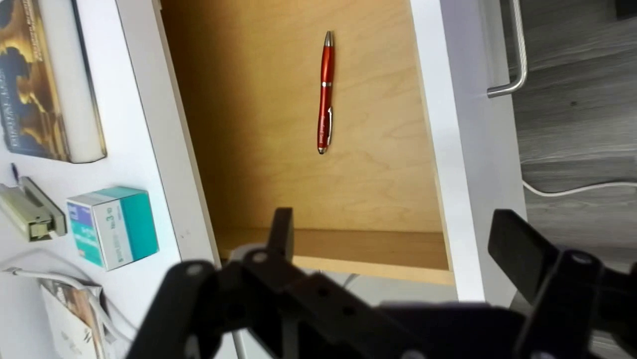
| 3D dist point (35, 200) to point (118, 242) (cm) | 37.5 |
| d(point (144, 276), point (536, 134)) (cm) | 93.4 |
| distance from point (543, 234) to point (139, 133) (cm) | 100.8 |
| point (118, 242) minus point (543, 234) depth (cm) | -60.1 |
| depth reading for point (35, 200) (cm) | 62.9 |
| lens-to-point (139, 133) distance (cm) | 38.6 |
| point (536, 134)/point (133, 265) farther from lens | point (536, 134) |
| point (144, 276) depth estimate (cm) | 45.5 |
